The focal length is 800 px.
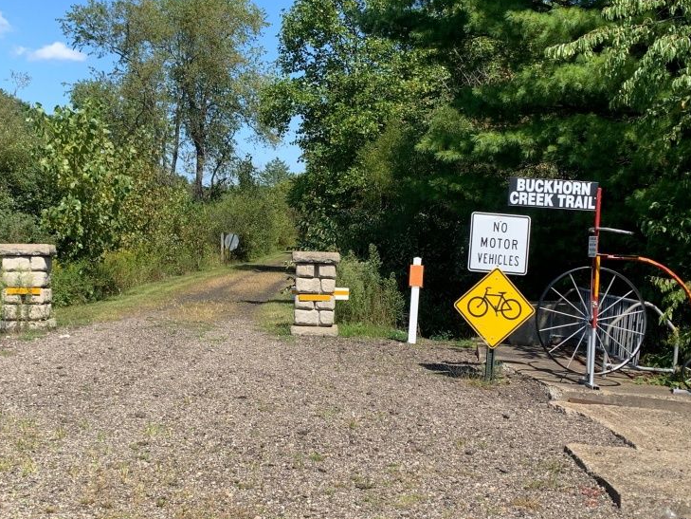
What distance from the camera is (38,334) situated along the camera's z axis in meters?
11.9

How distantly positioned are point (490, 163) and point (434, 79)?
13567 millimetres

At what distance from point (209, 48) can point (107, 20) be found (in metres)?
4.67

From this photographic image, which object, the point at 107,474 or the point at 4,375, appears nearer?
the point at 107,474

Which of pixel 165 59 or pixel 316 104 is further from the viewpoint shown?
pixel 165 59

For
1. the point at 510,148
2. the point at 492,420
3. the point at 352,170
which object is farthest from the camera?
the point at 352,170

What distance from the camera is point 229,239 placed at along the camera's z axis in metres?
34.0

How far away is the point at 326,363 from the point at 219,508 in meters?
5.30

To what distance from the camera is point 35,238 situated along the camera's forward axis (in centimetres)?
1751

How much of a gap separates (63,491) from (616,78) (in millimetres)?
8826

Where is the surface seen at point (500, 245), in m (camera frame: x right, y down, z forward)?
(1.88, -0.17, 9.66)

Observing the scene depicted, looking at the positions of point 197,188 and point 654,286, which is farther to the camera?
point 197,188

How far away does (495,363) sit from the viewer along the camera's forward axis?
10077 mm

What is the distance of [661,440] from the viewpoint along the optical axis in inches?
273

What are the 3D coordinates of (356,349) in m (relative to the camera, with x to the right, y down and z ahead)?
(0.16, 1.29, 11.42)

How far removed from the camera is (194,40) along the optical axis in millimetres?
36873

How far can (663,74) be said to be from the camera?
29.8 ft

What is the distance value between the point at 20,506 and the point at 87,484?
1.62 feet

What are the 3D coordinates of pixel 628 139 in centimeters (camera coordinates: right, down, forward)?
(403, -170, 1136)

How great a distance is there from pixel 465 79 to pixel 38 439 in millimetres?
17230

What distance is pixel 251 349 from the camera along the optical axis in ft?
36.2

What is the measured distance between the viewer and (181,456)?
5823mm

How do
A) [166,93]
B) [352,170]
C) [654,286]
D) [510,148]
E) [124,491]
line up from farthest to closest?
[166,93], [352,170], [510,148], [654,286], [124,491]
